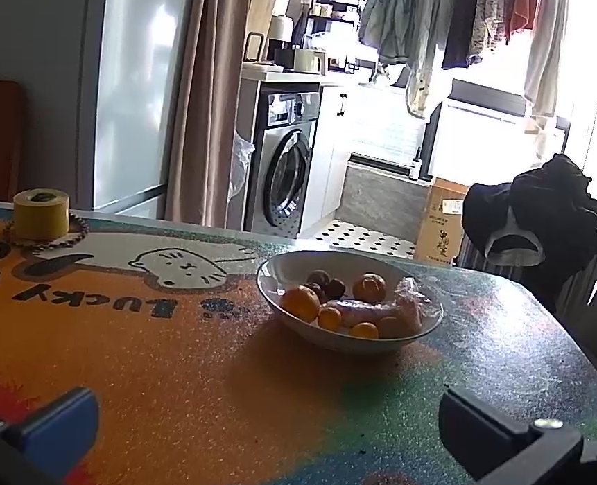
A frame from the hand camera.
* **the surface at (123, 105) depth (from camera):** 1169 mm
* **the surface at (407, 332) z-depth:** 520 mm
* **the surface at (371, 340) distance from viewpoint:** 459 mm
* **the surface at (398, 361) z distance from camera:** 503 mm
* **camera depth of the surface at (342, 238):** 2914 mm
